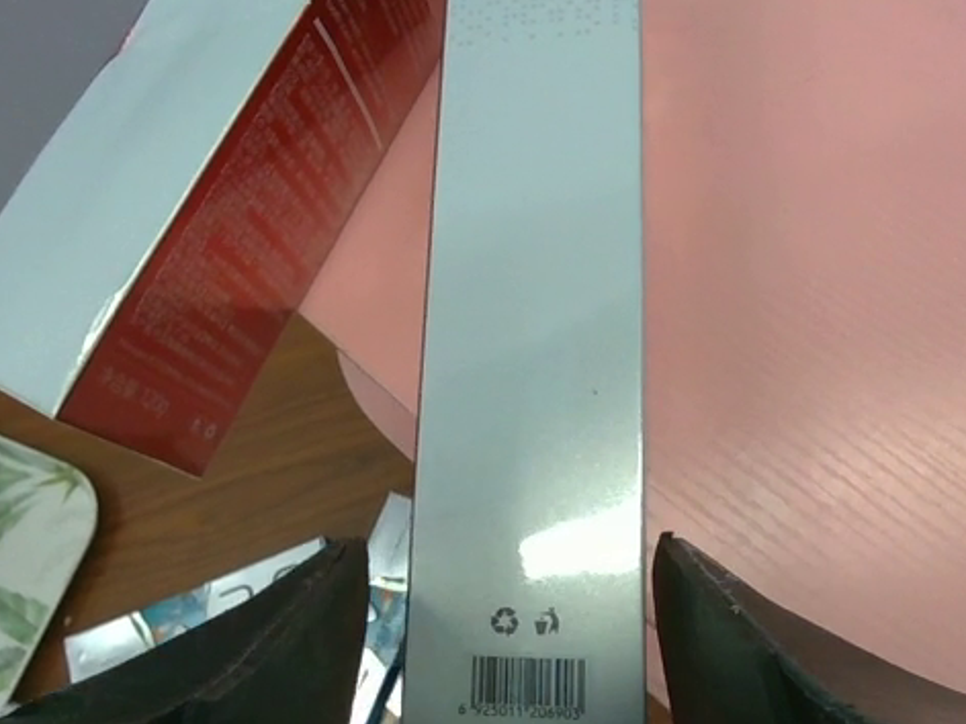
Q: Before grasping the box located at (123, 301), should you move the gripper right? Reply YES or NO.
A: NO
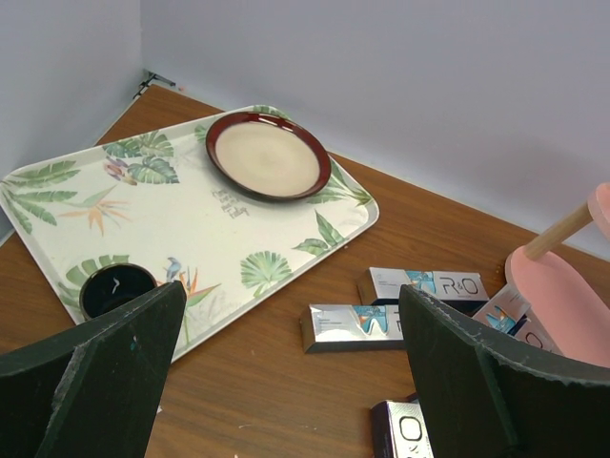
Q: Before grasping the tray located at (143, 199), should you move the gripper right? Reply YES or NO.
A: NO
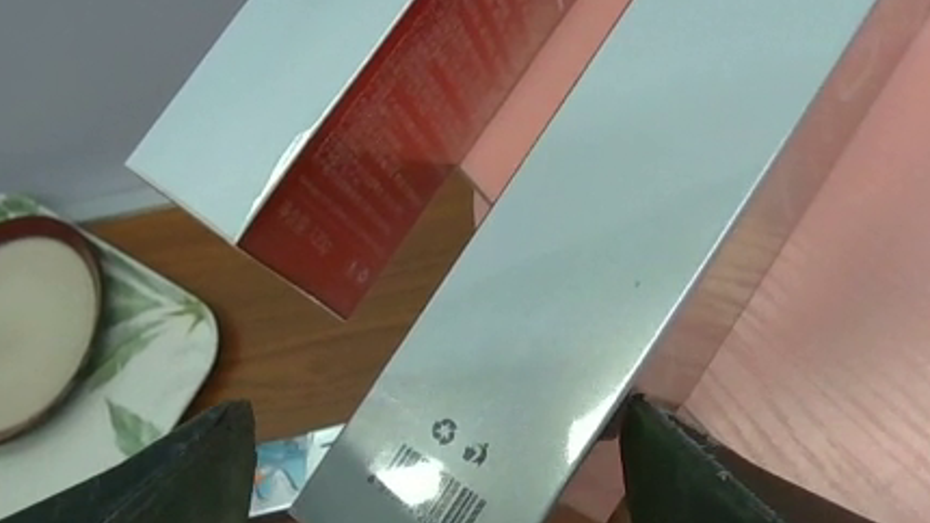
Q: Before grasping the box located at (355, 76), should you move the gripper right? Reply YES or NO.
A: NO
